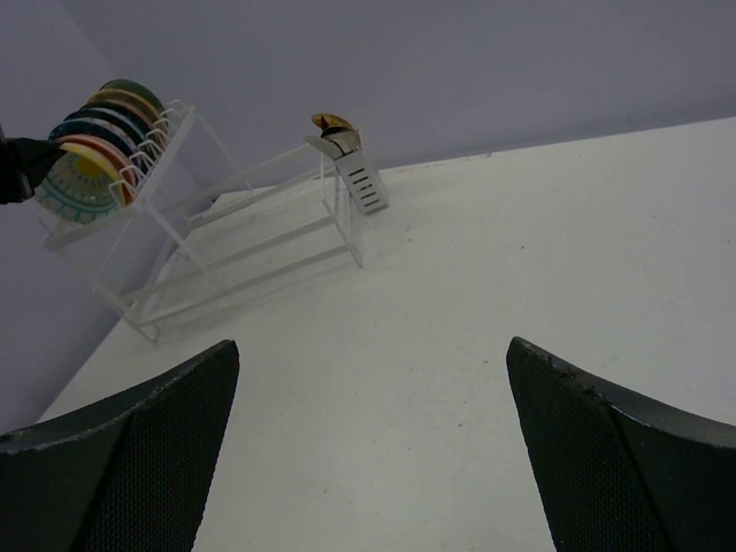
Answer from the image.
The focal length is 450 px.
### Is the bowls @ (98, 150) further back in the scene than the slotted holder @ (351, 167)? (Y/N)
N

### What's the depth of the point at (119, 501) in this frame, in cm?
7.9 cm

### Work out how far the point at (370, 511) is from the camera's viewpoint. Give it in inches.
16.8 in

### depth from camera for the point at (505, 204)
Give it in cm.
65.7 cm

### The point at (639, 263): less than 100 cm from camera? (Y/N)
Y

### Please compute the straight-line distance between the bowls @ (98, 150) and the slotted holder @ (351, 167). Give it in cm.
34.2 cm

